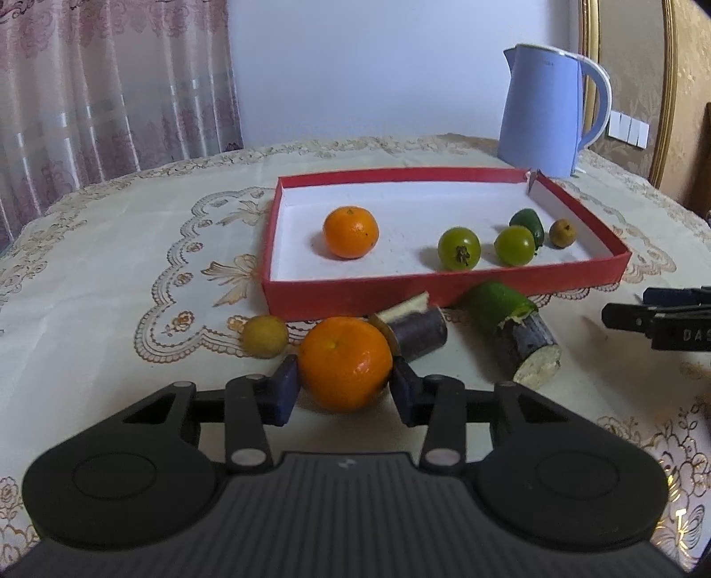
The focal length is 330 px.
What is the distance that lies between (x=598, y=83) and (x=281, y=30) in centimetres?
101.8

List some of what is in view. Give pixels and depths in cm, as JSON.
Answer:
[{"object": "tangerine", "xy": [345, 363], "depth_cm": 13.0}, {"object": "red tray", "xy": [356, 294], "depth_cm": 19.7}, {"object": "green feijoa-like fruit", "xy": [528, 222], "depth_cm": 26.9}, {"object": "small yellow fruit", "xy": [265, 336], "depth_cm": 17.8}, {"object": "brown longan-like fruit", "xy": [562, 232], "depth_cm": 26.4}, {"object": "blue electric kettle", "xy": [545, 111], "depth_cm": 41.7}]

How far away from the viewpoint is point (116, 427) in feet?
0.20

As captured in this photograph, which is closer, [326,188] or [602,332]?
[602,332]

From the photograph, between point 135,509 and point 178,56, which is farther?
point 178,56

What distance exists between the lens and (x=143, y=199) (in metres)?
0.40

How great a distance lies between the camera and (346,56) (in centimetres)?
93.8

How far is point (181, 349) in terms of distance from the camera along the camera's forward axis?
191 millimetres

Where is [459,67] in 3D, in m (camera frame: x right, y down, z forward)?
(0.371, -0.705, 0.883)

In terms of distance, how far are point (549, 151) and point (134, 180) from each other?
71.1cm

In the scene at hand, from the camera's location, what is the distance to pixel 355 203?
13.50 inches

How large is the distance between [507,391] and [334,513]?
65mm

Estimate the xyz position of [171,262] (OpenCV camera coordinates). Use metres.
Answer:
(-0.159, -0.017, 0.271)

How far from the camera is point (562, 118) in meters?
0.41

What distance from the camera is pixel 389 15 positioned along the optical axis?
2.680ft

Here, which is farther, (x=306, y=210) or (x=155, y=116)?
(x=155, y=116)

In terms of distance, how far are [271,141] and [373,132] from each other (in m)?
0.40

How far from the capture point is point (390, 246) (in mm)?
278
